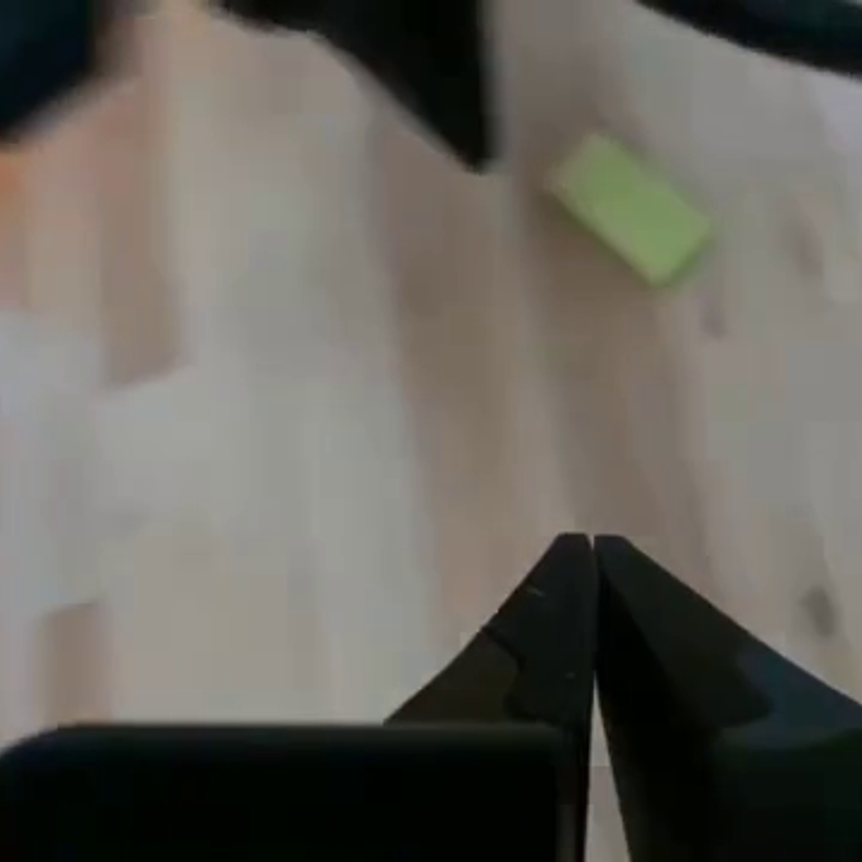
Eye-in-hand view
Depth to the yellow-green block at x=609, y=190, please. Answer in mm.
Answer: It's roughly 223 mm from the lens.
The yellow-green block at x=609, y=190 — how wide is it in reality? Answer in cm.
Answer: My estimate is 2.3 cm.
